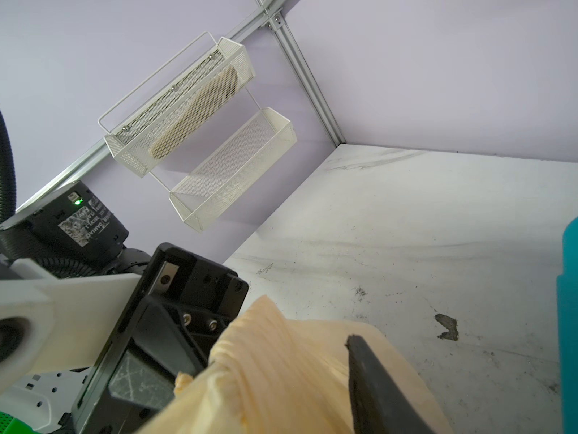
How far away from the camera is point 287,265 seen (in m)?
0.53

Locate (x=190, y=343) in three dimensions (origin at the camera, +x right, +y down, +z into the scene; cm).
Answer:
(-5.2, 6.2, 13.1)

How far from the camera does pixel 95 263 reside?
0.596ft

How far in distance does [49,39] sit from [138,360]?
0.67 m

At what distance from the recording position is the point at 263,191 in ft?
2.46

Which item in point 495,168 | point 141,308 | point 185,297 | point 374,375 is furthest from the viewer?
point 495,168

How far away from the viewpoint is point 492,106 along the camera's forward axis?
14.56 inches

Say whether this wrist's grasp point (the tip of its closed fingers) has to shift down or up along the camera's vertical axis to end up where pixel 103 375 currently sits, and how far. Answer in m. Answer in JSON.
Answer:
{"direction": "down", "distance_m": 0.032}

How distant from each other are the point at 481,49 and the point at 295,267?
447mm

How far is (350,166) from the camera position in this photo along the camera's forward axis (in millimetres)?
645

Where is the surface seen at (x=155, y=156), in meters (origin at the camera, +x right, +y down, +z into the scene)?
(-0.272, -0.116, 0.496)

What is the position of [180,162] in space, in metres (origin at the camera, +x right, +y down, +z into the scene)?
(-0.280, -0.132, 0.629)

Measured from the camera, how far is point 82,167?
549mm

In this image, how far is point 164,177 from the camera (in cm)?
62.3

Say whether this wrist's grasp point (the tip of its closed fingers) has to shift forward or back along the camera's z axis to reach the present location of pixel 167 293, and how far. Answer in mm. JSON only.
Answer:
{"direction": "forward", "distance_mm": 63}

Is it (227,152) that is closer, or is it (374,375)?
(374,375)

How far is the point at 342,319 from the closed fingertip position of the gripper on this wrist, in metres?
0.30

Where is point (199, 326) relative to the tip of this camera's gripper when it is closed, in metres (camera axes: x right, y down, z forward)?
(-0.056, 0.017, 0.061)

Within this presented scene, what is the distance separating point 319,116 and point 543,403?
28.06 inches

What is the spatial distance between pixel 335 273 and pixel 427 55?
1.240ft

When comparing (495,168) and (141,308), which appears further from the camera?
(495,168)

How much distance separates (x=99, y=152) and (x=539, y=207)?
802mm

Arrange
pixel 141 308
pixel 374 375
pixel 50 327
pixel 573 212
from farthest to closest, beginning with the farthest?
pixel 573 212 > pixel 141 308 > pixel 50 327 > pixel 374 375

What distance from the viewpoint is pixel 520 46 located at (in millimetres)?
297

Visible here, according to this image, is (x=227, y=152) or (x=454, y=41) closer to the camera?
(x=454, y=41)

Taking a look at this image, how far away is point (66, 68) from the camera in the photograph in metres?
0.51

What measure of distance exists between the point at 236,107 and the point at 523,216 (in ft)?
2.03
